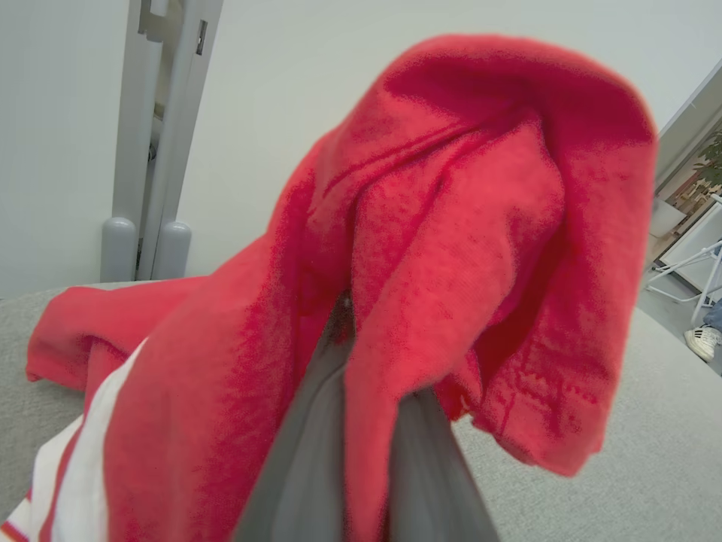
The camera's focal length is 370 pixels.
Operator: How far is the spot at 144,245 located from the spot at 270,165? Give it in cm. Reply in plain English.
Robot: The real-world distance between the spot at 144,245 and the spot at 270,165 is approximately 21.8 centimeters.
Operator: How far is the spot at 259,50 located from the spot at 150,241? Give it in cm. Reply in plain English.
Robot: The real-world distance between the spot at 259,50 and the spot at 150,241 is approximately 30.3 centimeters.
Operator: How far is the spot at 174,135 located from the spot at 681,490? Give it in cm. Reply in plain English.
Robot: The real-world distance between the spot at 174,135 and the spot at 681,490 is approximately 66.9 centimeters.
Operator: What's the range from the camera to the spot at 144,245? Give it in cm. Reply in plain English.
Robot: The spot at 144,245 has a depth from the camera of 52.6 centimeters.
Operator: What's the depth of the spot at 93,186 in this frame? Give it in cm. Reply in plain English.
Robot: The depth of the spot at 93,186 is 44.7 centimeters.
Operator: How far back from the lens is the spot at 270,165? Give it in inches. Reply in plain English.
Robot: From where the picture was taken, the spot at 270,165 is about 20.8 inches away.
